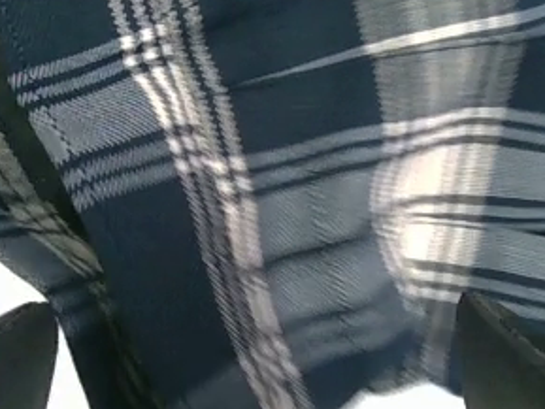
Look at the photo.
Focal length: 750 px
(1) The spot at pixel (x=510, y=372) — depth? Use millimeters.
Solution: Approximately 114 millimeters.
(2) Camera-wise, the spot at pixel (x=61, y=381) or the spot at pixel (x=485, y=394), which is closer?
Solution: The spot at pixel (x=485, y=394).
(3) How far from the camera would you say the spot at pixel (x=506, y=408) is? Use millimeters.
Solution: Approximately 117 millimeters.
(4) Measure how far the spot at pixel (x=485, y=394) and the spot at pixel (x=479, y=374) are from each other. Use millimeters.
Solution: Approximately 5 millimeters.
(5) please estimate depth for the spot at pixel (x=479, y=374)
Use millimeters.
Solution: Approximately 132 millimeters.
